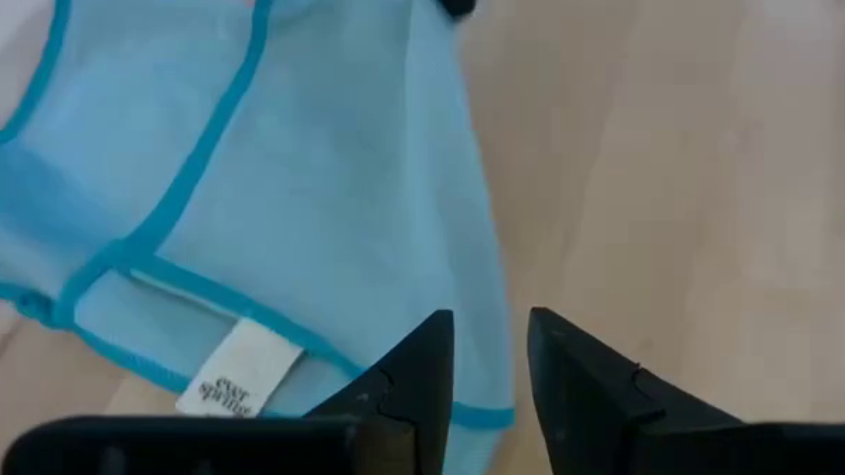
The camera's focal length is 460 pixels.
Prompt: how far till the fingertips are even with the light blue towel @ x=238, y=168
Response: ~9.8 centimeters.

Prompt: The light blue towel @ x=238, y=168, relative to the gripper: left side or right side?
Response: Left.

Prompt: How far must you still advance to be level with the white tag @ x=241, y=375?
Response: ~4.2 centimeters.

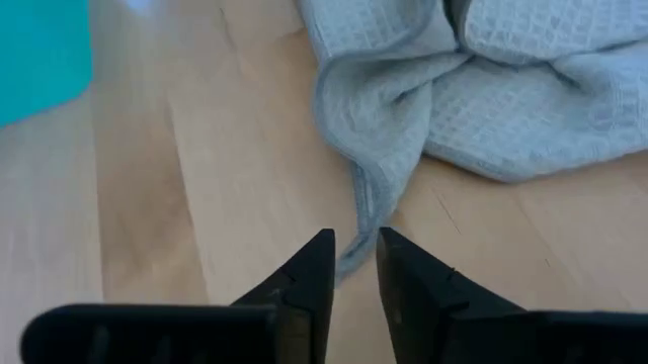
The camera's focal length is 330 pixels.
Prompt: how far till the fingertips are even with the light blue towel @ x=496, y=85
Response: ~7.0 centimeters.

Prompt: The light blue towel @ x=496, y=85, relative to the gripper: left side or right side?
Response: Right.

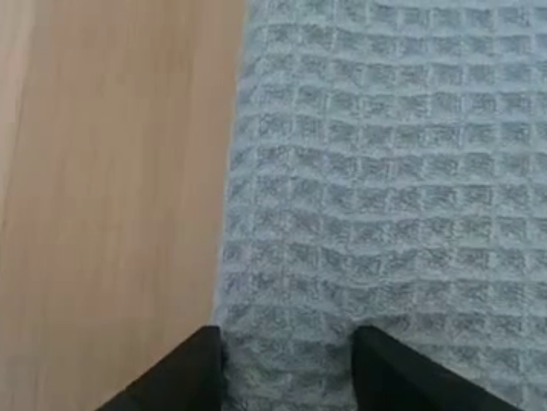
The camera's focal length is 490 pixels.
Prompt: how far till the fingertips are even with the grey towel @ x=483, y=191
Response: ~1.2 centimeters.

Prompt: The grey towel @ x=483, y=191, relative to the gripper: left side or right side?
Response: Right.

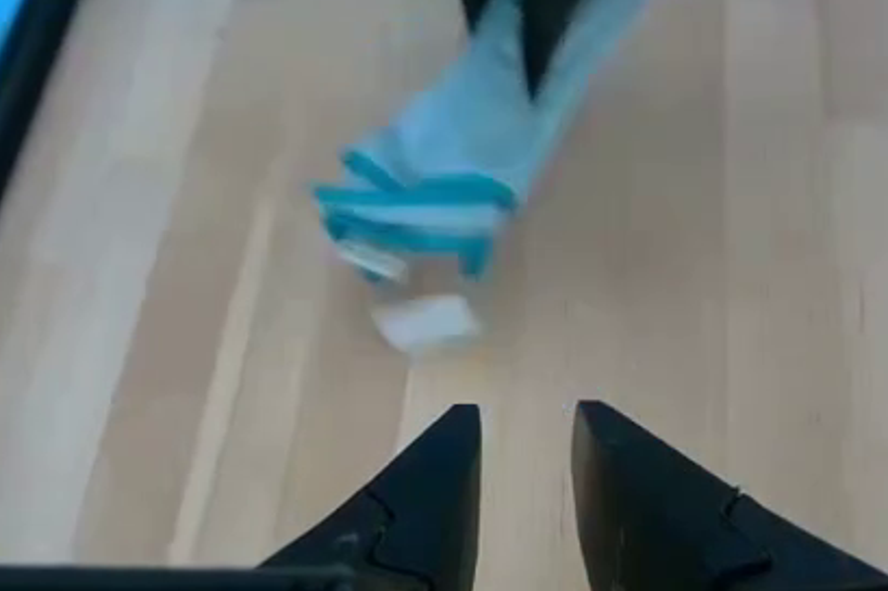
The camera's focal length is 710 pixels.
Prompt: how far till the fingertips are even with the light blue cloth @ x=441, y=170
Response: ~17.8 centimeters.

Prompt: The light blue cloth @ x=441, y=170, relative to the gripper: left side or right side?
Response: Left.

